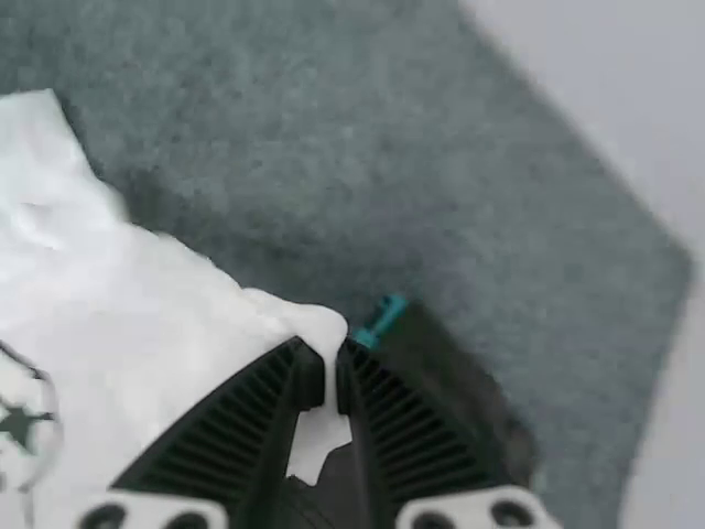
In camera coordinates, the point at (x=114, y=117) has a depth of 284 mm.
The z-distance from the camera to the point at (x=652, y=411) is 501 mm.
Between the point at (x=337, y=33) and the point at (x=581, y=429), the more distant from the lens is the point at (x=581, y=429).
